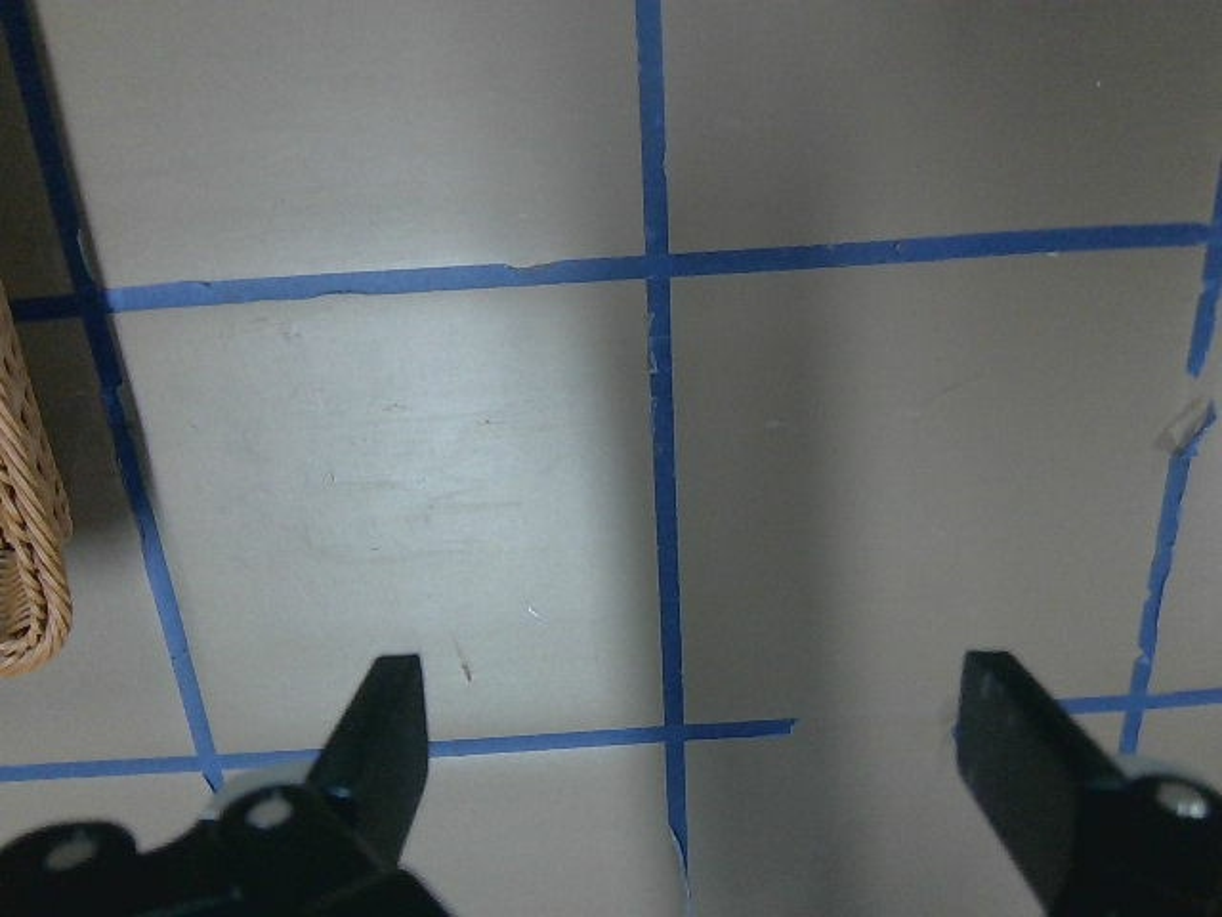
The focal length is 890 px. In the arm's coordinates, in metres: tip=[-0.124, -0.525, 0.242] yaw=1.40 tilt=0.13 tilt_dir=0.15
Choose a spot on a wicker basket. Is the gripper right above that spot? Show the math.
Wicker basket: at (35, 524)
Where the gripper would land: (640, 361)
Offset right in the image: about -0.230 m
Offset up in the image: about -0.039 m
Image right, in the arm's axes = (cos(yaw), sin(yaw)) = (cos(1.40), sin(1.40)) = (0.170, 0.985)
Image up, in the arm's axes = (-sin(yaw), cos(yaw)) = (-0.985, 0.170)
Move = offset right * image right + offset up * image up = -0.230 * (0.170, 0.985) + (-0.039) * (-0.985, 0.170) = (-0.001, -0.233) m
Target = tip + move = (-0.124, -0.525) + (-0.001, -0.233) = (-0.125, -0.758) m
Distance to move = sqrt((-0.001)^2 + (-0.233)^2) = 0.233 m
Lined up (within 0.02 m)? 0.233 >= 0.02, so no
